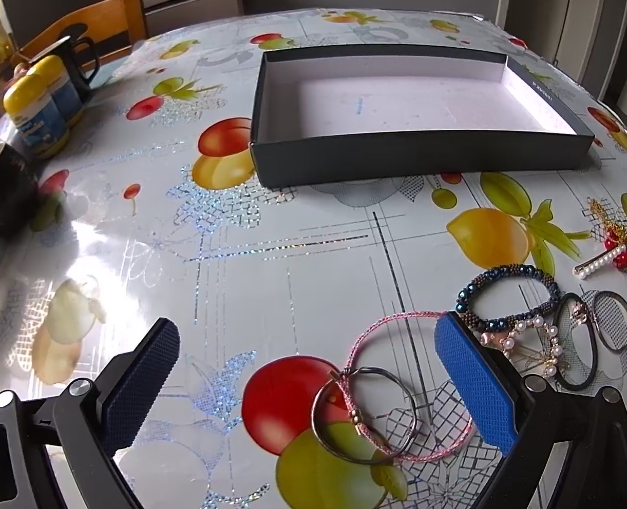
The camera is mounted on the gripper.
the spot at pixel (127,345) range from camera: 15.8 cm
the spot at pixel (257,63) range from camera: 34.9 cm
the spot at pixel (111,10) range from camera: 44.3 cm
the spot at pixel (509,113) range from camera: 26.1 cm
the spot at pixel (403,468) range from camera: 11.8 cm
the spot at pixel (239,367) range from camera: 15.1 cm
